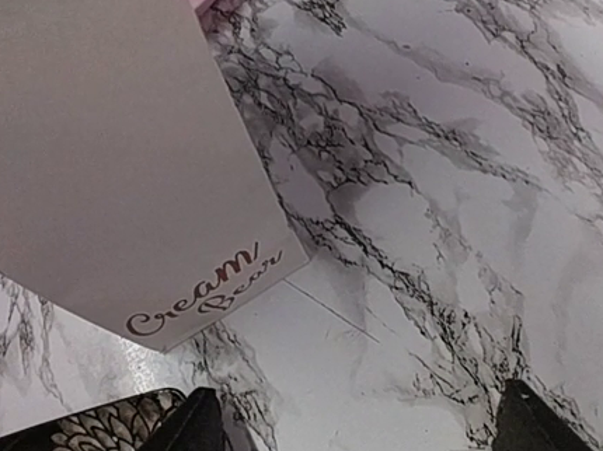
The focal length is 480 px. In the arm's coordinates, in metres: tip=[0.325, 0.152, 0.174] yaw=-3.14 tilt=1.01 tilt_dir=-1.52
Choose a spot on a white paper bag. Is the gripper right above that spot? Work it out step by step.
White paper bag: at (90, 164)
Where the gripper would land: (382, 426)
Error right in the picture ≈ -0.086 m
Error up in the picture ≈ 0.069 m
Picture right, in the arm's axes = (cos(yaw), sin(yaw)) = (cos(-3.14), sin(-3.14)) = (-1.000, -0.002)
Picture up, in the arm's axes = (-sin(yaw), cos(yaw)) = (0.002, -1.000)
Move = error right × picture right + error up × picture up = -0.086 × (-1.000, -0.002) + 0.069 × (0.002, -1.000) = (0.086, -0.069) m
Goal = tip + move = (0.325, 0.152) + (0.086, -0.069) = (0.411, 0.083) m
Distance to move = √(0.086² + (-0.069)²) = 0.110 m
Lined up (within 0.02 m)? 0.110 ≥ 0.02, so no
